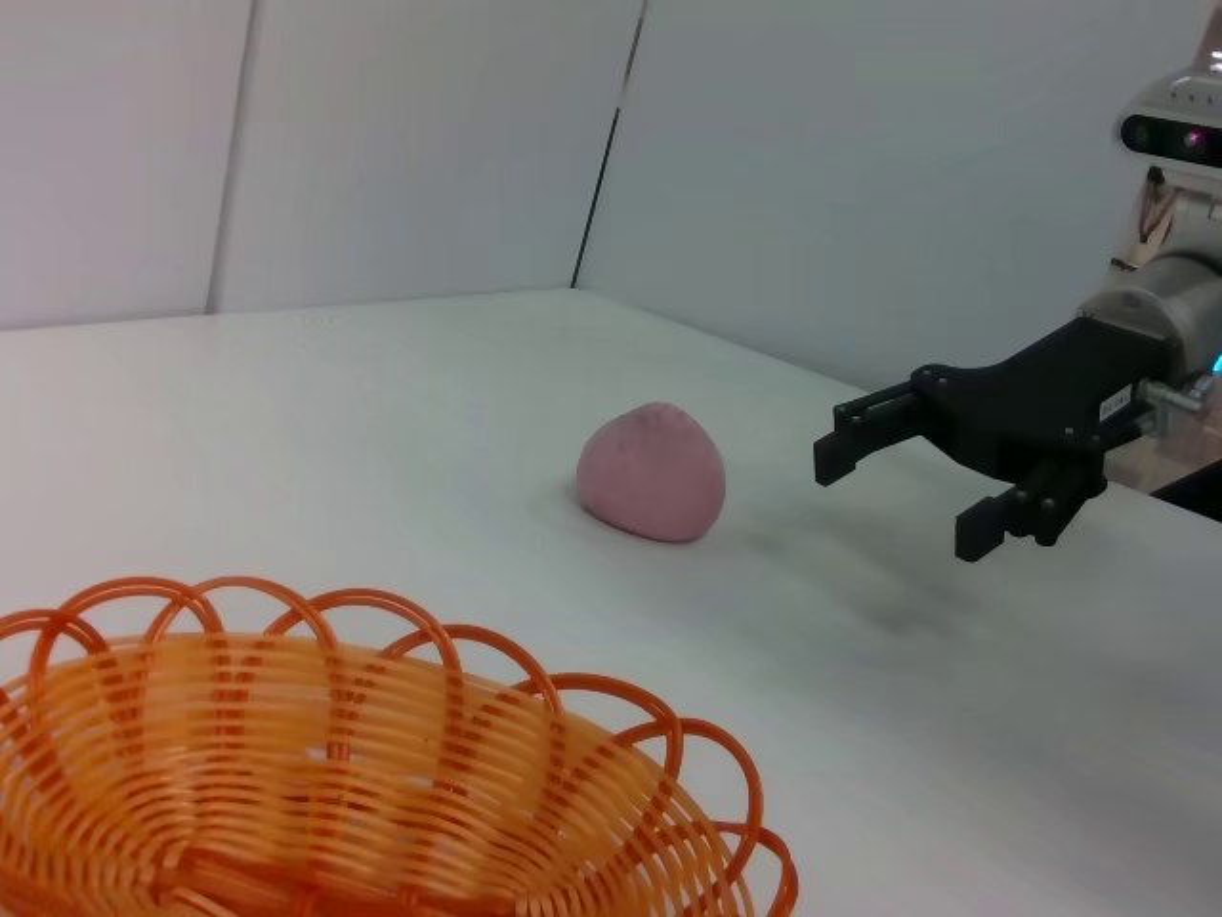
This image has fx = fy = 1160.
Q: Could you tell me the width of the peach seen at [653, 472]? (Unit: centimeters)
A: Approx. 6.3 centimeters.
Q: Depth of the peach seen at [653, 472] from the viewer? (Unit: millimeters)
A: Approx. 482 millimeters.
